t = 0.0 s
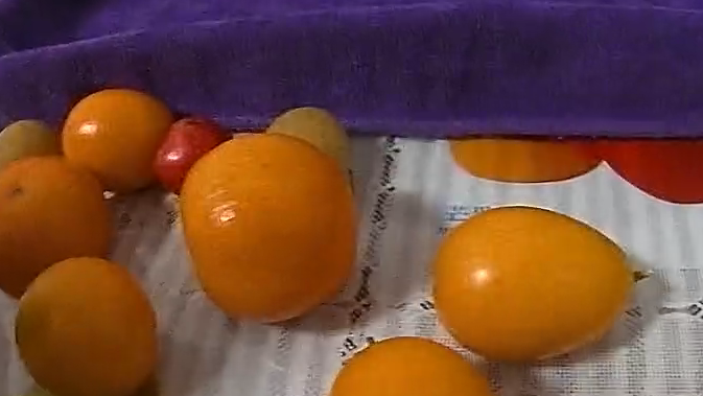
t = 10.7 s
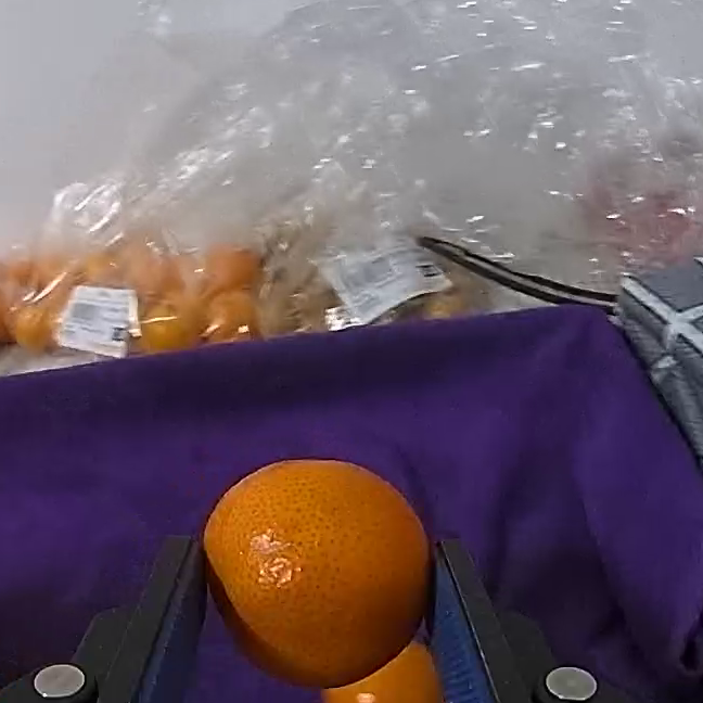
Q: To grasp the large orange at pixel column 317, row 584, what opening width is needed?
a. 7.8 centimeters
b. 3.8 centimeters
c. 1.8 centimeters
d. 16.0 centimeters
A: b. 3.8 centimeters
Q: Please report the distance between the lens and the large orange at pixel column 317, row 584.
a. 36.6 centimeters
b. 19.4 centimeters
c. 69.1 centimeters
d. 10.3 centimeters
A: d. 10.3 centimeters
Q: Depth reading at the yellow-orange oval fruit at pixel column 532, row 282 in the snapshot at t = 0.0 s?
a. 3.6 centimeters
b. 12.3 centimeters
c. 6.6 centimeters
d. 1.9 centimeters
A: b. 12.3 centimeters
